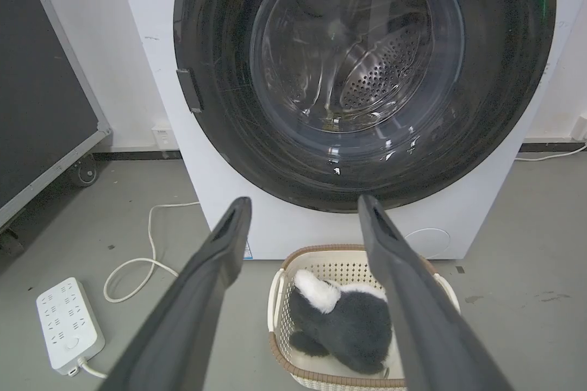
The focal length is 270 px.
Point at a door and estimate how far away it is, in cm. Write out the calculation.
Position in the image: (510, 108)
Edges: (189, 106), (526, 106)
Span in pixels = 526 - 189 = 337 px
Actual span ~ 47.6 cm
Depth = focal length * actual span / span in pixels = 270 * 47.6 / 337 = 38.1 cm
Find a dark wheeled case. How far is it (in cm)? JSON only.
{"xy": [20, 108], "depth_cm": 72.0}
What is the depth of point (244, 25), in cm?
36.1
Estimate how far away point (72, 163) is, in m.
0.899
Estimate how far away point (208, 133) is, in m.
0.420
